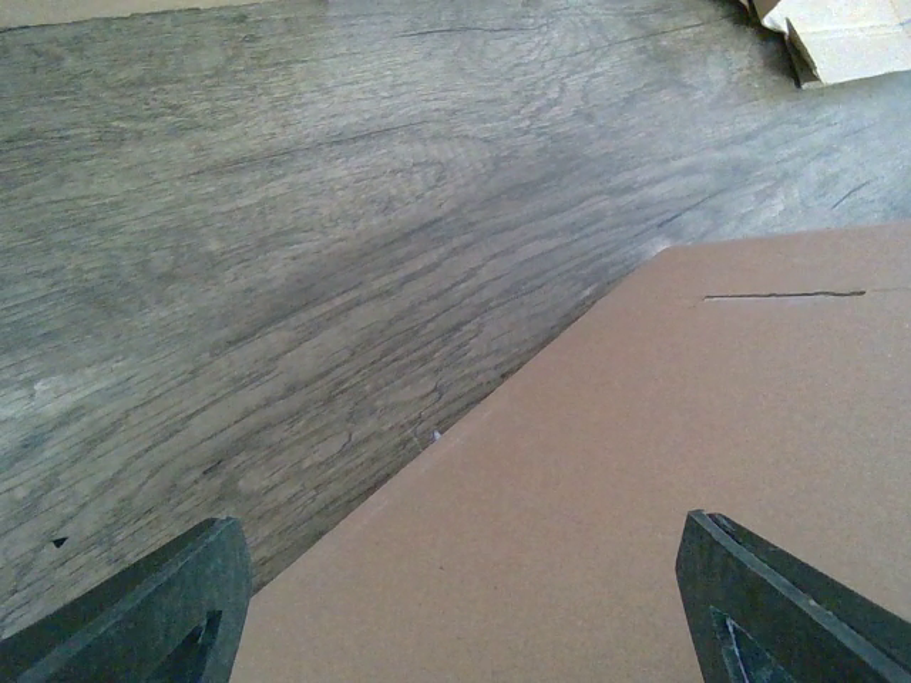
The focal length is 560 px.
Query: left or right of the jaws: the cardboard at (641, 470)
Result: To reach the cardboard at (641, 470), the hand has to go right.
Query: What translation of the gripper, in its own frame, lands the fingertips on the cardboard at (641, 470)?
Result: Using the gripper's own axes, the move from the fingertips to the cardboard at (641, 470) is 5.3 cm right, 3.2 cm down and 6.4 cm forward.
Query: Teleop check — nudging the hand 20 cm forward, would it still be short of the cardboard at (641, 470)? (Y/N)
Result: N
